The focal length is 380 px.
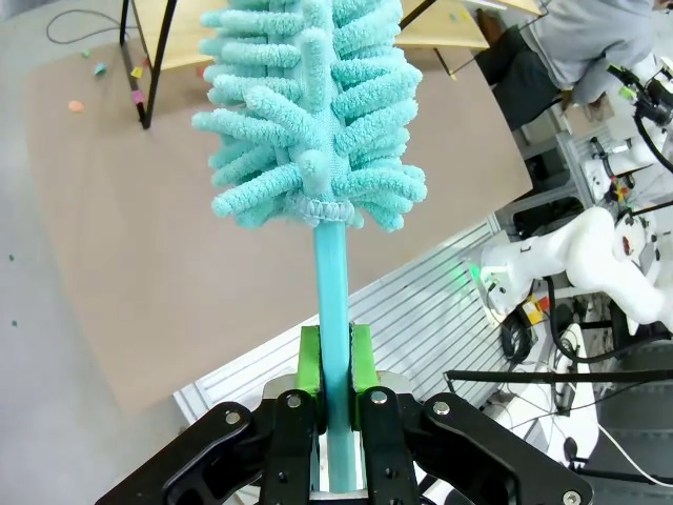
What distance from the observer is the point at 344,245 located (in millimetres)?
117

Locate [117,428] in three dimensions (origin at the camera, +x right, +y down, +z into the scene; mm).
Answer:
(-813, 628, 1144)

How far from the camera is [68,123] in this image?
47.7 centimetres

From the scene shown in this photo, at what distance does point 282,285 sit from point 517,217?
2.093 metres

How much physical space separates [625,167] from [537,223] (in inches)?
32.93

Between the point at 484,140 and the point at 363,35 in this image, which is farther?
the point at 484,140

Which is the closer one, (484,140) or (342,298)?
(342,298)

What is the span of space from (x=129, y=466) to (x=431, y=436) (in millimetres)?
1501

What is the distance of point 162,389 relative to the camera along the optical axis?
0.503m

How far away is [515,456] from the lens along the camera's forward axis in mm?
81

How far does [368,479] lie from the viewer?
0.260 ft

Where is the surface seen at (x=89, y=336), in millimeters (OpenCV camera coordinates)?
(-357, 113, 461)

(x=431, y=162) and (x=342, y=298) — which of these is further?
(x=431, y=162)

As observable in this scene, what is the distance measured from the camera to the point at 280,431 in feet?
0.310

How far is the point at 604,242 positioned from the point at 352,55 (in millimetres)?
943

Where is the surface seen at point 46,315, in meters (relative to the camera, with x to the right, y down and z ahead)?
(-1.054, 0.207, 1.088)

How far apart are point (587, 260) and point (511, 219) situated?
63.27 inches

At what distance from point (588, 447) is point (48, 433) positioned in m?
2.052

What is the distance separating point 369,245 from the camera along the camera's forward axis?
0.730m

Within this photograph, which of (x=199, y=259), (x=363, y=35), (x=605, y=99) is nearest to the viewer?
(x=363, y=35)

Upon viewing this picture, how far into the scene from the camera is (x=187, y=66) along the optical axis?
0.437m

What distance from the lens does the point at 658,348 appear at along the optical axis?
2.366 metres

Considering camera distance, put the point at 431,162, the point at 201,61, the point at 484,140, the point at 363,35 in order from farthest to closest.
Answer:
the point at 484,140, the point at 431,162, the point at 201,61, the point at 363,35
